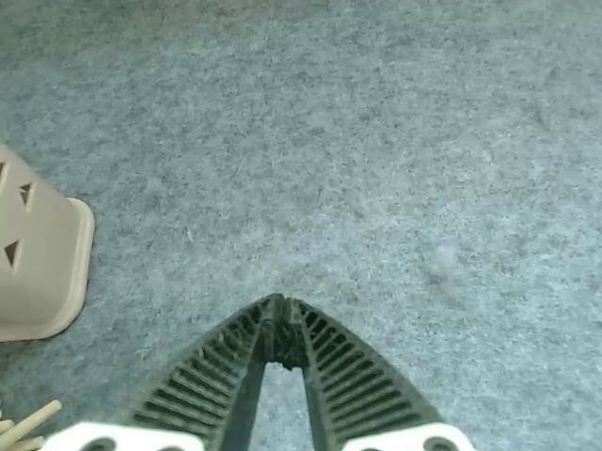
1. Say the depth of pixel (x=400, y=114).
Its depth is about 23.6cm.
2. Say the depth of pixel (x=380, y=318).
Its depth is about 18.8cm.
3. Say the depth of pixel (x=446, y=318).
Its depth is about 18.6cm.
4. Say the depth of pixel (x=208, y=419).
Its depth is about 7.9cm.
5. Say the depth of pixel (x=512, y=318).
Its depth is about 18.4cm.
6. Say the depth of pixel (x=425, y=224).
Its depth is about 20.6cm.
